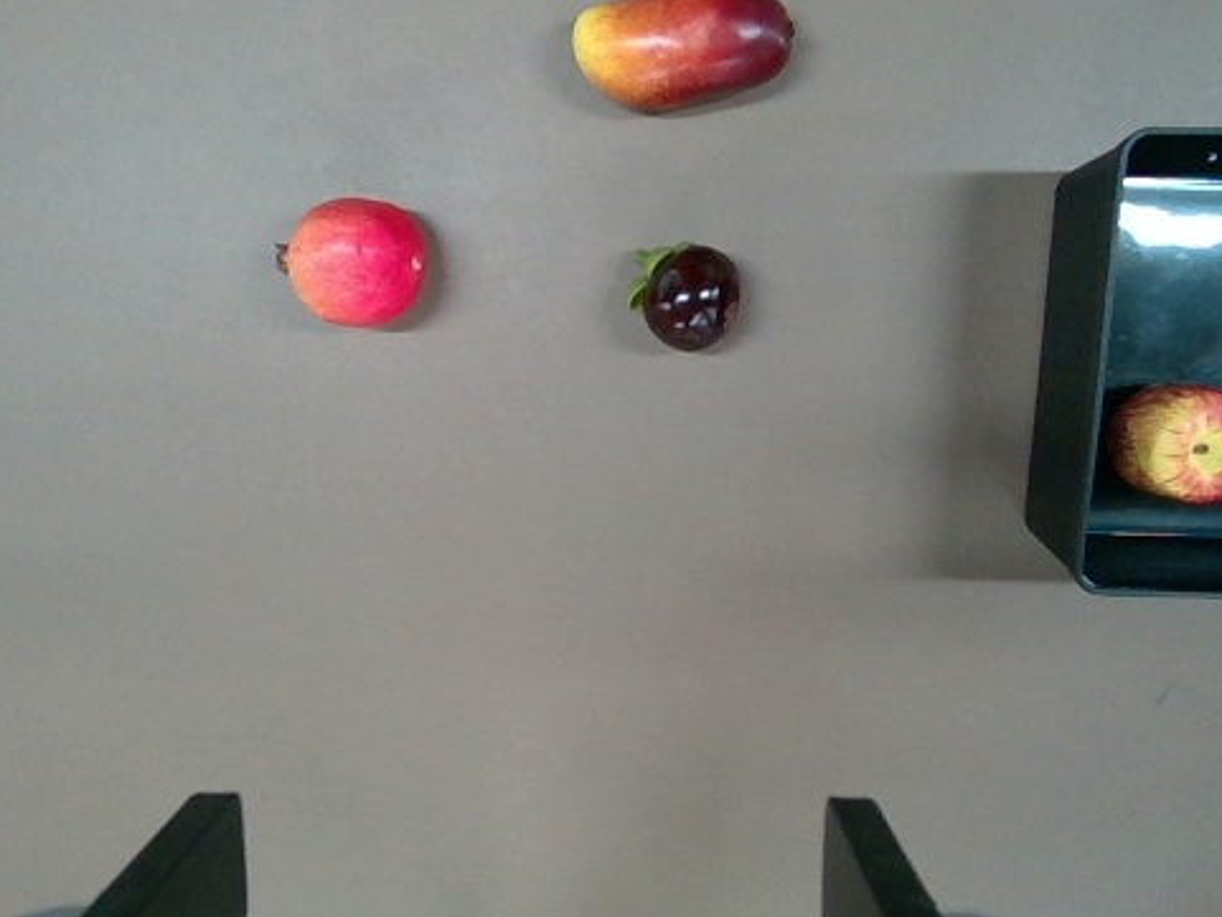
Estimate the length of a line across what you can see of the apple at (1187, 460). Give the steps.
Real size: about 6.6 cm
Edge pixels: (1187, 387), (1187, 504)
Size in pixels = 504 - 387 = 117 px
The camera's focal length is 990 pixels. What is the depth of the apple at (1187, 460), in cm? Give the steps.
Distance from the camera = focal length * real size / size in pixels = 990 * 6.6 / 117 = 55.8 cm
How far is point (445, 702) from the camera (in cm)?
67.4
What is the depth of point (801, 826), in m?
0.676
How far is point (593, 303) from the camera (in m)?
0.617
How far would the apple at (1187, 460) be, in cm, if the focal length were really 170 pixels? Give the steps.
Distance from the camera = focal length * real size / size in pixels = 170 * 6.6 / 117 = 9.6 cm
